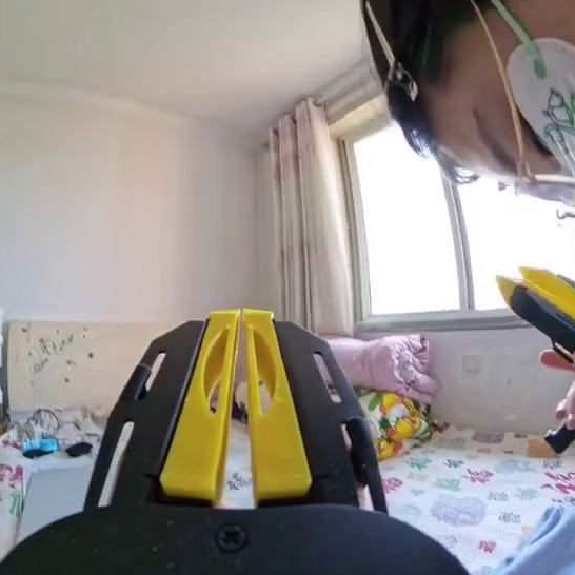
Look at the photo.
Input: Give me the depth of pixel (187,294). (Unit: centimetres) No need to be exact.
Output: About 213 cm
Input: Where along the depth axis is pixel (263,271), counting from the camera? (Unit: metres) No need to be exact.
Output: About 2.56 m
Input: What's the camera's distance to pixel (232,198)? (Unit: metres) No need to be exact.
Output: About 2.48 m
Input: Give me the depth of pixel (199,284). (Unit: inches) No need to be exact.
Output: About 87 in
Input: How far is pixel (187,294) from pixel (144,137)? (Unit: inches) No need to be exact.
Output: About 52 in
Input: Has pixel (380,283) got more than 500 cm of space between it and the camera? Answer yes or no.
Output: No
